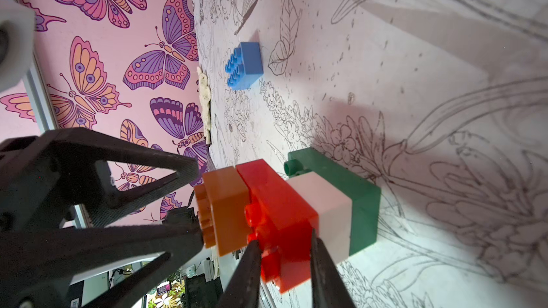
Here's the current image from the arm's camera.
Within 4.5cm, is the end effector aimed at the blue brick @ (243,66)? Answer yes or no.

no

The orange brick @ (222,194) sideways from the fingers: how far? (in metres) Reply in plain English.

Measured left/right from the fingertips, the orange brick @ (222,194) sits 0.032m to the left.

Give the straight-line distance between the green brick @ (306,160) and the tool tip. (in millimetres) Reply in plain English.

The distance from the fingertips to the green brick @ (306,160) is 58mm.

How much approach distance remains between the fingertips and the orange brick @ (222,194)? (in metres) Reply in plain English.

The orange brick @ (222,194) lies ahead of the gripper tips, along the gripper axis, by 0.021m.

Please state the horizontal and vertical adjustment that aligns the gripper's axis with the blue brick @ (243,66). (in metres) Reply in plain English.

The sideways and vertical offset from the gripper's axis to the blue brick @ (243,66) is 0.043m to the left and 0.040m up.

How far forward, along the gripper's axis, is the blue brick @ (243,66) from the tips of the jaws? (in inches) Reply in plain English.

The along-axis distance from the fingertips to the blue brick @ (243,66) works out to 6.2in.

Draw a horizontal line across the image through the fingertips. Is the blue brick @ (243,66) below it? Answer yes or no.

No.

